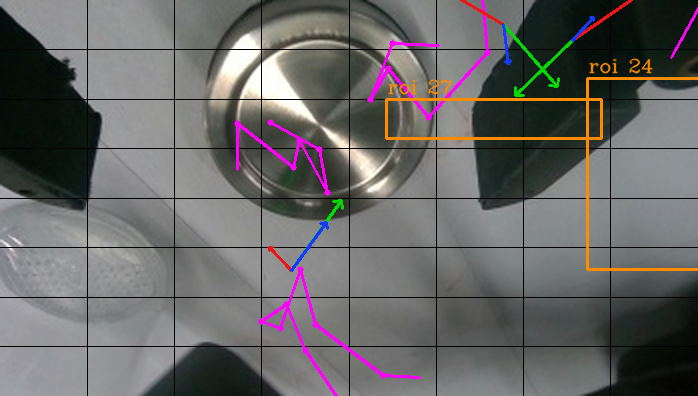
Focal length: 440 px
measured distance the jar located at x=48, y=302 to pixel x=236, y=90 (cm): 14.6
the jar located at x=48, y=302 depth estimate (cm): 19.0
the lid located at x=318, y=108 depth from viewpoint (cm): 13.5
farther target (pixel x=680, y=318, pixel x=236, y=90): pixel x=680, y=318
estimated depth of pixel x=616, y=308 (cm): 23.1
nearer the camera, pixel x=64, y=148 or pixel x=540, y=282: pixel x=64, y=148
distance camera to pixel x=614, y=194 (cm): 18.8
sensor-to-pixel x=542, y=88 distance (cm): 6.9
